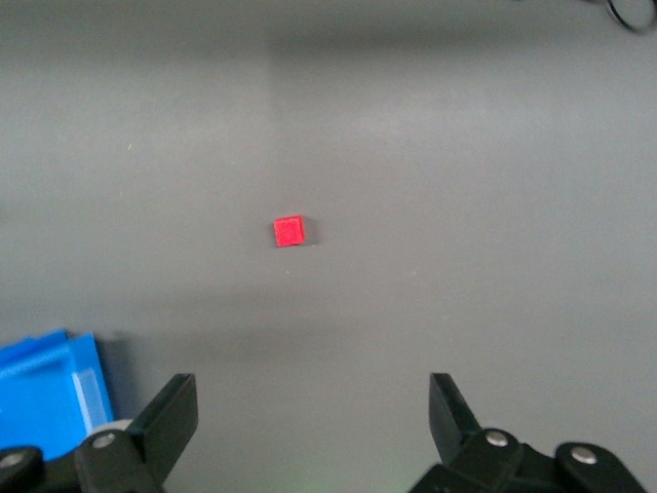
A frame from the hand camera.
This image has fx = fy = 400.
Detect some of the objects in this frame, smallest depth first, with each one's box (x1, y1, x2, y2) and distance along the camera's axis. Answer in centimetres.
- red cube: [274, 216, 305, 246], 55.8 cm
- blue plastic tray: [0, 330, 114, 460], 60.9 cm

